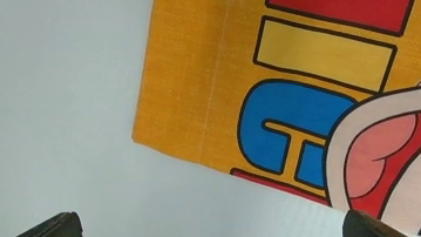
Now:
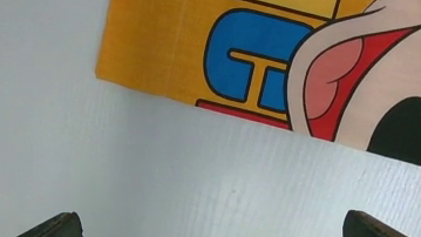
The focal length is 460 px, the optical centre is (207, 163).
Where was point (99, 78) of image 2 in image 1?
[135, 142]
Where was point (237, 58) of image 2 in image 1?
[272, 128]
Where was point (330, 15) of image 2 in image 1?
[377, 88]
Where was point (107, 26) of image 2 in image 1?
[141, 93]
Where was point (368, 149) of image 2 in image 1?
[420, 233]
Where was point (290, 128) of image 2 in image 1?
[329, 204]
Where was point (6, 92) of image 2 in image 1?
[57, 149]
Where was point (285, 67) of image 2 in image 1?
[324, 142]
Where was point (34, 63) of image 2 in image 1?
[79, 125]
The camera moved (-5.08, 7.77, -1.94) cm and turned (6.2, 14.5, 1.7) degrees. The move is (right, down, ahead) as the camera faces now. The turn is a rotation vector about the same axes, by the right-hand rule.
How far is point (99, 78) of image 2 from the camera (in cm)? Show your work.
In image 1: (135, 142)
Lens distortion: small
Corrected for the turn = (135, 142) rotated by (-6.2, -14.5, -1.7) degrees = (8, 197)
Disparity in y = 197 - 78 = 119 px
Pixels from centre = 197 - 163 = 34 px
Depth = (focal length * move down - pixels from centre * move ahead) / disparity = (460 * 7.77 - 34 * (-1.94)) / 119 = (3574.2 - (-65.96)) / 119 = 3640.16 / 119 = 30.6 cm
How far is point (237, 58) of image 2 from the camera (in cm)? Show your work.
In image 1: (272, 128)
Lens distortion: small
Corrected for the turn = (272, 128) rotated by (-6.2, -14.5, -1.7) degrees = (155, 178)
Disparity in y = 178 - 58 = 120 px
Pixels from centre = 178 - 163 = 15 px
Depth = (focal length * move down - pixels from centre * move ahead) / disparity = (460 * 7.77 - 15 * (-1.94)) / 120 = (3574.2 - (-29.1)) / 120 = 3603.3 / 120 = 30.0 cm
